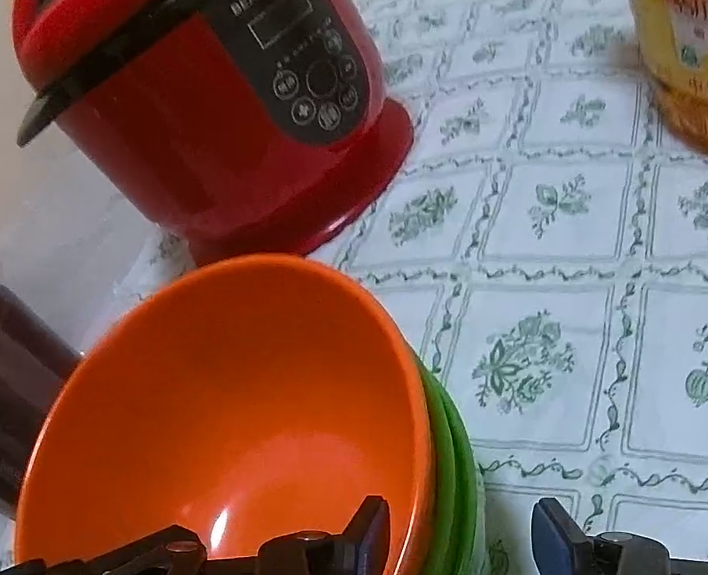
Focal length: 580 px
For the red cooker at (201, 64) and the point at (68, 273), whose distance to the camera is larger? The point at (68, 273) is the more distant one.
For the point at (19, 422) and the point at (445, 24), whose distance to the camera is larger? The point at (445, 24) is the more distant one.
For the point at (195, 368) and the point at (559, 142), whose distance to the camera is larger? The point at (559, 142) is the more distant one.
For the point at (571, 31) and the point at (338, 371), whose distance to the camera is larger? The point at (571, 31) is the more distant one.
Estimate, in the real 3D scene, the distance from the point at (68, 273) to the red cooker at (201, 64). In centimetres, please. Around 41.2 cm, point to point.
